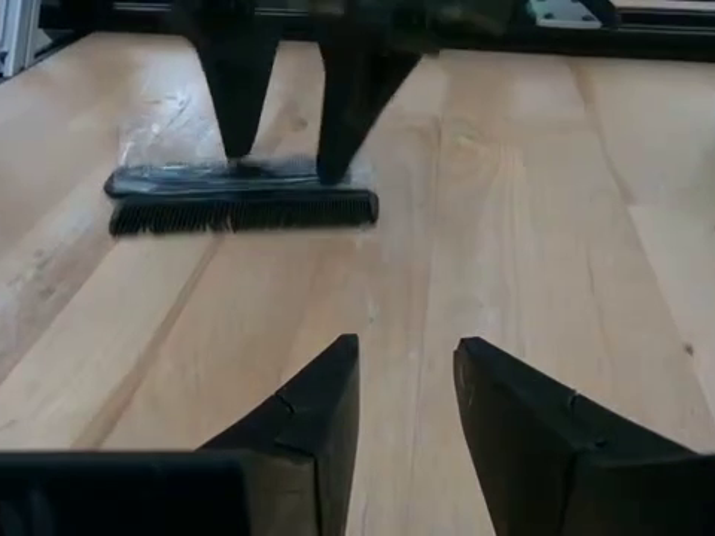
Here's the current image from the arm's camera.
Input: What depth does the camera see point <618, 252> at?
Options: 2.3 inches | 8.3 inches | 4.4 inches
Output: 8.3 inches
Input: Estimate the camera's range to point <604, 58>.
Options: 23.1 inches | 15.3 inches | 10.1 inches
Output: 15.3 inches
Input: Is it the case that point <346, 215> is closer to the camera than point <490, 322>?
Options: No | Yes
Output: No
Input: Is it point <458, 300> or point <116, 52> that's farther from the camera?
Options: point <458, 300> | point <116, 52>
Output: point <116, 52>
